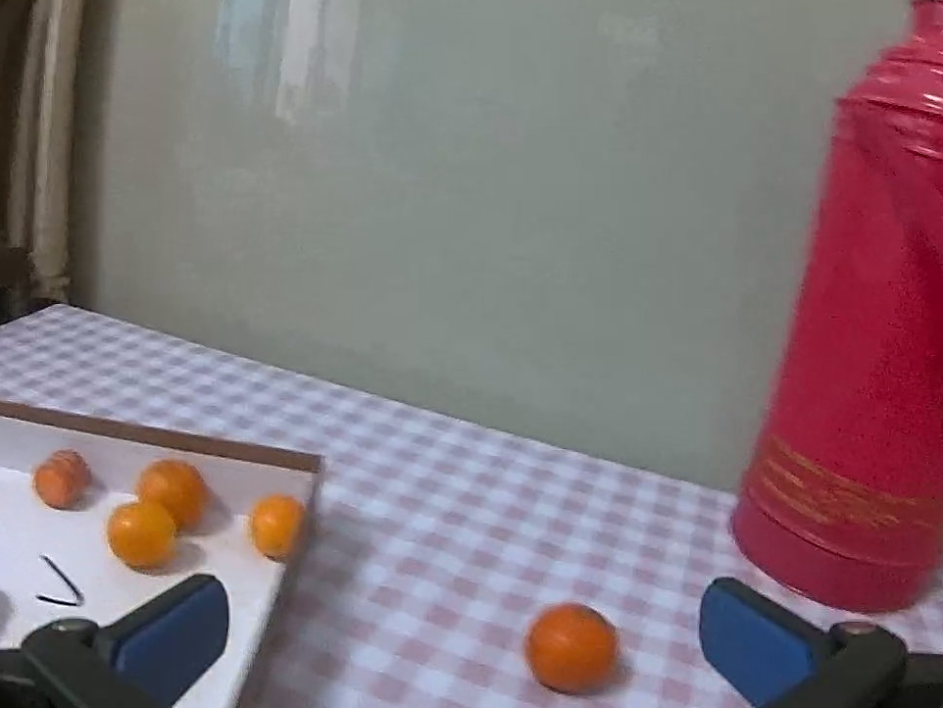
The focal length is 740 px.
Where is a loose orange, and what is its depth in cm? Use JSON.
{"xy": [570, 647], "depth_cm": 30.0}
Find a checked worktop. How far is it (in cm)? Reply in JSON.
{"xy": [485, 490], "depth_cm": 47.5}
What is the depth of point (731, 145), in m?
0.48
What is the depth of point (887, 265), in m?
0.34
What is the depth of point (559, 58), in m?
0.50
